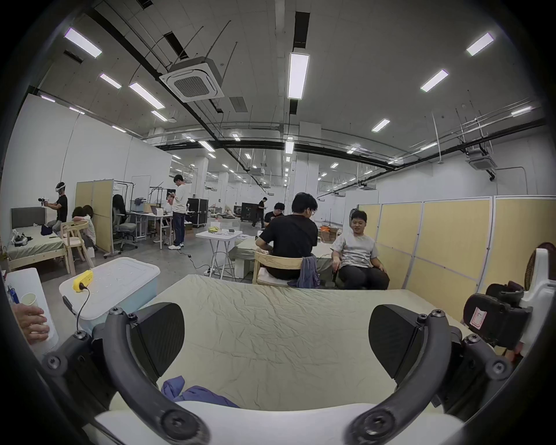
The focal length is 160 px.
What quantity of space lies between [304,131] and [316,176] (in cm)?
211.3

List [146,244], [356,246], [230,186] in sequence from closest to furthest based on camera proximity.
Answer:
[356,246] → [146,244] → [230,186]

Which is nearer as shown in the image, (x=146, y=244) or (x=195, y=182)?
(x=146, y=244)

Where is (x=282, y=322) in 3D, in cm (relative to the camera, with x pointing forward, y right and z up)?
(78.8, 2.5, -53.2)

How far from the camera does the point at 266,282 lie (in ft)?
4.59

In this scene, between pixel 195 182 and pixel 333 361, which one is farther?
pixel 195 182

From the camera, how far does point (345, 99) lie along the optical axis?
4.35m

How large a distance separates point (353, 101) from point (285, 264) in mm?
6087

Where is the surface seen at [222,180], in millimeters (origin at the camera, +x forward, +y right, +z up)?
(7624, -2727, 2102)

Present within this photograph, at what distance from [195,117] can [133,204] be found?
3035mm

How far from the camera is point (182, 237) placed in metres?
3.33

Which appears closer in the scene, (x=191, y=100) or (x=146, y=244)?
(x=191, y=100)

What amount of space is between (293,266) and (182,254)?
274.2 cm

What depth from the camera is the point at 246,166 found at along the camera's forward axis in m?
8.02

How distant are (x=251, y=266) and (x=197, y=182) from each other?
604.3 centimetres

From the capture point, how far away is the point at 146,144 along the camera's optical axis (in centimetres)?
413.0

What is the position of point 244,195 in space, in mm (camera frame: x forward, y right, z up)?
(8071, -1683, 1377)

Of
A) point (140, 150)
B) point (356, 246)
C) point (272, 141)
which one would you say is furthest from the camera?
point (272, 141)

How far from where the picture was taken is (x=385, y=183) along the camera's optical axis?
753.3 centimetres

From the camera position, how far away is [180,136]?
6.15 m

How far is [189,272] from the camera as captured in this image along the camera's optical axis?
2243 millimetres

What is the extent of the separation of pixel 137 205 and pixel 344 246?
4.73 meters

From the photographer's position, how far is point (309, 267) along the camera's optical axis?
1.31 m
